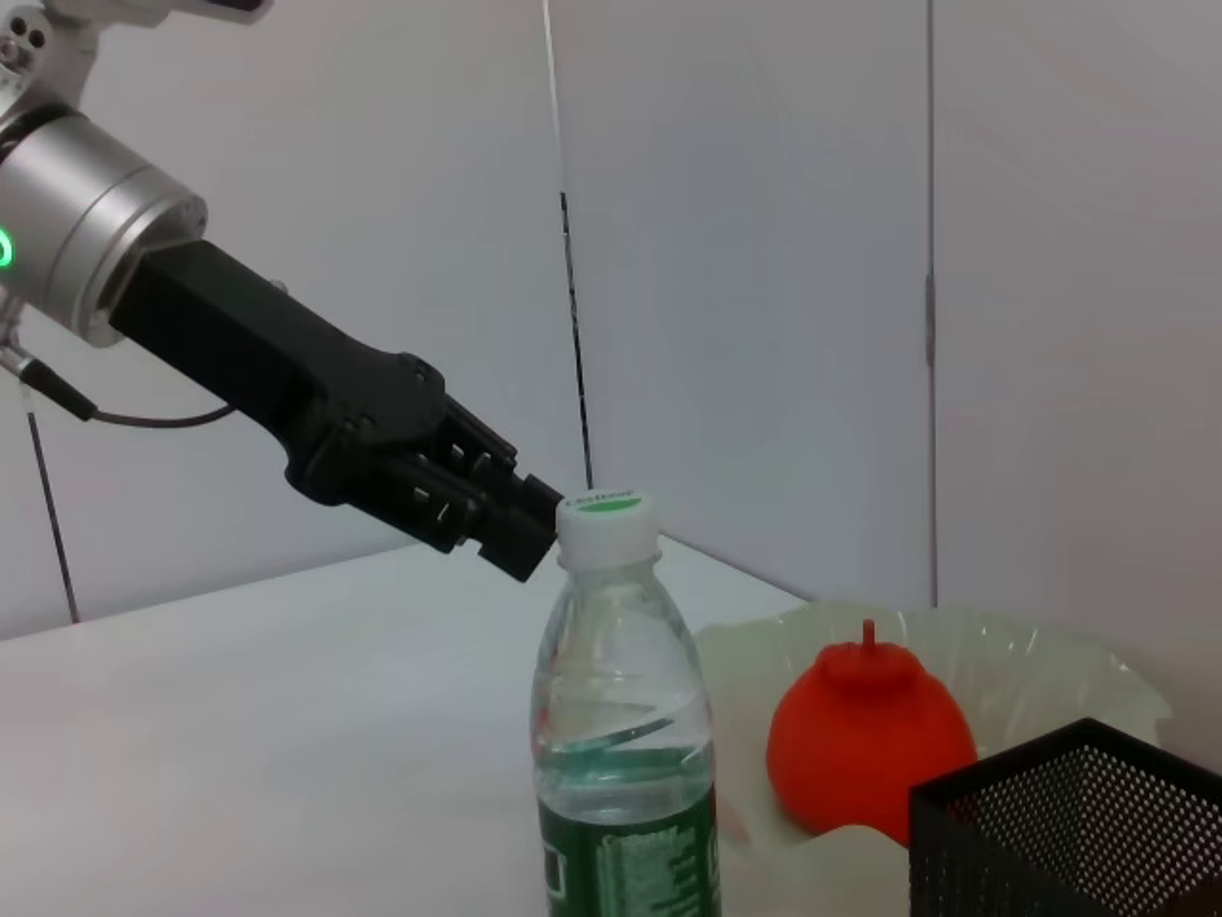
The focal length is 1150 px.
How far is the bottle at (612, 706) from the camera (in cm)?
36.8
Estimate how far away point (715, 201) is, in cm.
74.3
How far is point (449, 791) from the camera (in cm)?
54.6
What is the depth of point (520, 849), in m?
0.495
